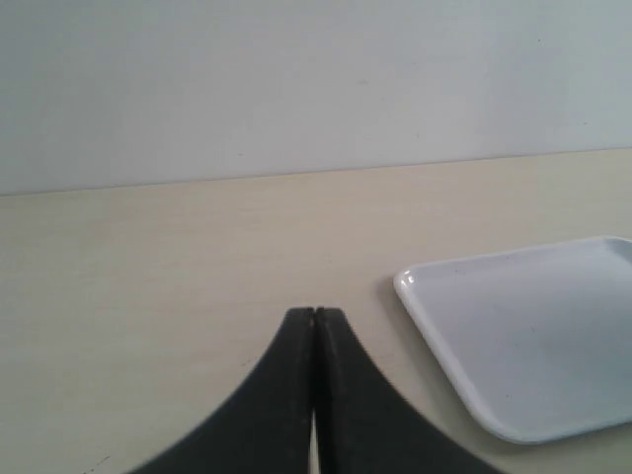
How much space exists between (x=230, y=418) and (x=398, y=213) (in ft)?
1.712

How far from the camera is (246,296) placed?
1.483ft

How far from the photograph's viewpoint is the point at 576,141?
72.3 centimetres

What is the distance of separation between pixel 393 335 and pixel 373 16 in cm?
39.5

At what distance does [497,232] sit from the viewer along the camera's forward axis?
53.5 cm

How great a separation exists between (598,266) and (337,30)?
392mm

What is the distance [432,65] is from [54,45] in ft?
1.513

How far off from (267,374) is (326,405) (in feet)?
0.039

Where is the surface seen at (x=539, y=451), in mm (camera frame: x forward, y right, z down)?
(308, 142, 149)

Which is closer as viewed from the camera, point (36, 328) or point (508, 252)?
point (36, 328)

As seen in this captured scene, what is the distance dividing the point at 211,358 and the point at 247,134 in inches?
13.77

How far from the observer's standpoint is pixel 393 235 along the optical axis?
1.759 ft

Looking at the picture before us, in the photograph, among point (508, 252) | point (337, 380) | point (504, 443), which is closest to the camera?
point (337, 380)

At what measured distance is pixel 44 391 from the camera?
14.30 inches

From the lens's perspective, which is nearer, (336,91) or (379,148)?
(336,91)

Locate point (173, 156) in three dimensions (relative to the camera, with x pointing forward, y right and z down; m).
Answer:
(0.658, -0.190, -0.079)

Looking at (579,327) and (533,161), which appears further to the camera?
(533,161)

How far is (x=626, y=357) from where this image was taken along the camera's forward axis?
37.2 centimetres

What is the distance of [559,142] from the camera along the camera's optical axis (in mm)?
721

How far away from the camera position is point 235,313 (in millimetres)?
432

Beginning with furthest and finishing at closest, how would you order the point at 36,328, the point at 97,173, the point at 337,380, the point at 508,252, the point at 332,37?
the point at 97,173 → the point at 332,37 → the point at 508,252 → the point at 36,328 → the point at 337,380

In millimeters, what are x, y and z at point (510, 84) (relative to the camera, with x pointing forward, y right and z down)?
(666, 267, -178)

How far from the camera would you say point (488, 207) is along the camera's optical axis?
1.920ft
